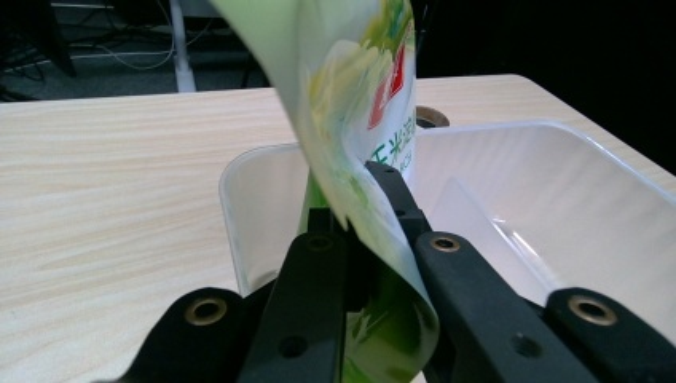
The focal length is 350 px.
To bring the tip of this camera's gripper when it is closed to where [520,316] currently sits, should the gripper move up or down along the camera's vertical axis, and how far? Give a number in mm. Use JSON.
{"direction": "down", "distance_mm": 18}

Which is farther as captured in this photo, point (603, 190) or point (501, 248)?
point (603, 190)

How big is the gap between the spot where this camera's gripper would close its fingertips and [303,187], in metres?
0.078

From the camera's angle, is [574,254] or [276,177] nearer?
[276,177]

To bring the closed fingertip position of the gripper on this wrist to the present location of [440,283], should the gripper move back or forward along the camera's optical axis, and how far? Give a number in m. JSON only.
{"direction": "back", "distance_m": 0.047}

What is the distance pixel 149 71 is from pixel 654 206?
178.3 centimetres

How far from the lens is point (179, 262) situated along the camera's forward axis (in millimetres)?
213

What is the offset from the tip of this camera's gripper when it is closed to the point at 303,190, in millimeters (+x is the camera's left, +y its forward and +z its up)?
(28, 74, 3)

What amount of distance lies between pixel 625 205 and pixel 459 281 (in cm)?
21.0

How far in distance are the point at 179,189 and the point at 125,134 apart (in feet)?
0.268

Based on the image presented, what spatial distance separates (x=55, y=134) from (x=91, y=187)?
73 mm

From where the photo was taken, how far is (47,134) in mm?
271

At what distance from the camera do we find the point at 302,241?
0.255ft

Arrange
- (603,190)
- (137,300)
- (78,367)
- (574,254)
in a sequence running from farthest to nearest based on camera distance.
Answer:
(574,254)
(603,190)
(137,300)
(78,367)

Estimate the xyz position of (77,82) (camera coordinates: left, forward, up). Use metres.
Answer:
(1.060, 1.395, 0.445)

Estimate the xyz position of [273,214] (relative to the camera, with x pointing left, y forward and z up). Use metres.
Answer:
(0.034, 0.183, -0.012)

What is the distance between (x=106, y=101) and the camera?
1.031 feet

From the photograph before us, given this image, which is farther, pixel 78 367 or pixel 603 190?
pixel 603 190

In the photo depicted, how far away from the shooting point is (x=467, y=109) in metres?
0.427

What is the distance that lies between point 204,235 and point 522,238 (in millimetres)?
240

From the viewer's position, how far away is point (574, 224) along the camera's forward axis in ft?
0.779

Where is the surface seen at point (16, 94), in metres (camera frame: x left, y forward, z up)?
(1.183, 1.266, 0.356)

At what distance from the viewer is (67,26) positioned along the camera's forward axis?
1669 mm

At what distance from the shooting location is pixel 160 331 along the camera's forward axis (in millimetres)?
56

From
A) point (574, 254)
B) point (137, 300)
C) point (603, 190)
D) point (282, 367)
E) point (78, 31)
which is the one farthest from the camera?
point (78, 31)

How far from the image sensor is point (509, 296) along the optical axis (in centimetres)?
6.0

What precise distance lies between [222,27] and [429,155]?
2007 millimetres
